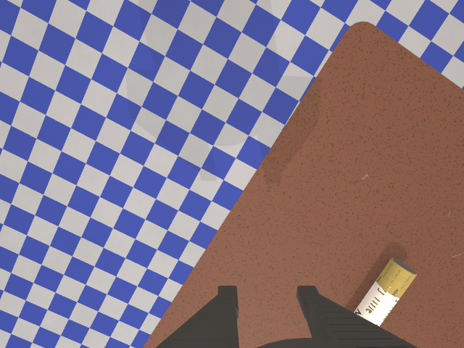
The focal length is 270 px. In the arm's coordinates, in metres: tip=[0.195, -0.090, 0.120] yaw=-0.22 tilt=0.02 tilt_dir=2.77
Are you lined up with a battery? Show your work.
Battery: at (386, 291)
Spot straight below the gripper: (256, 239)
Gap right in the picture: about 0.094 m
Gap up in the picture: about -0.032 m
Picture right, in the arm's axes = (cos(yaw), sin(yaw)) = (cos(-0.22), sin(-0.22)) = (0.976, -0.218)
Picture up, in the arm's axes = (-sin(yaw), cos(yaw)) = (0.218, 0.976)
Move = gap right * picture right + gap up * picture up = 0.094 * (0.976, -0.218) + (-0.032) * (0.218, 0.976) = (0.085, -0.052) m
Target = tip + move = (0.195, -0.090) + (0.085, -0.052) = (0.280, -0.142) m
Distance to move = sqrt(0.085^2 + (-0.052)^2) = 0.100 m
Lined up (within 0.02 m)? 0.100 >= 0.02, so no
